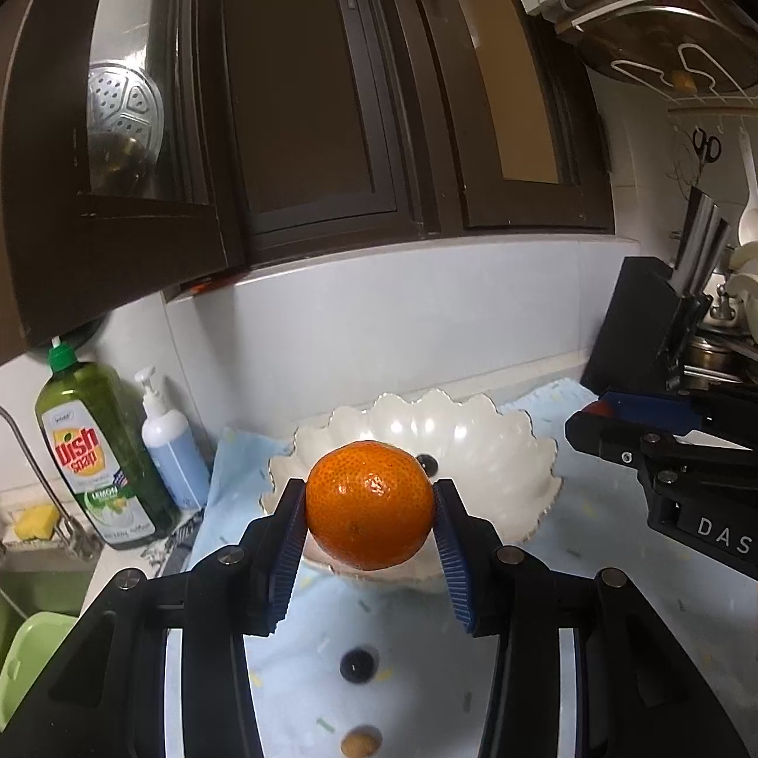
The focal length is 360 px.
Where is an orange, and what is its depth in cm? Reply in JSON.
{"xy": [368, 493], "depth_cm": 10.2}
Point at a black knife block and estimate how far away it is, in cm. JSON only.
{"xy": [651, 322], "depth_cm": 34.6}
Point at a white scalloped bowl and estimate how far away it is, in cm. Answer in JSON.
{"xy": [498, 467], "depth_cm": 36.2}
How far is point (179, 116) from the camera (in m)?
0.250
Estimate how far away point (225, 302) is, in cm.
37.6
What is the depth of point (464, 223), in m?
0.475
